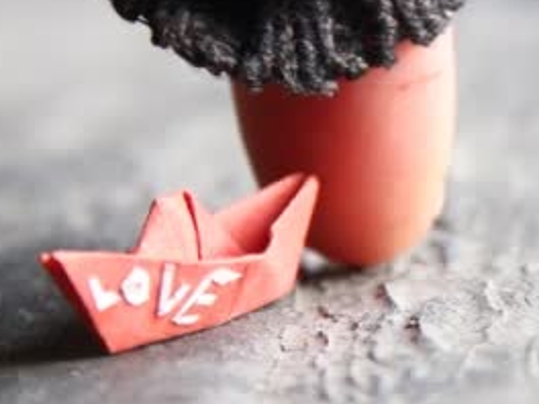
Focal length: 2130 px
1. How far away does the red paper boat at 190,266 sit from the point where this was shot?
It's roughly 15.2 cm from the lens.
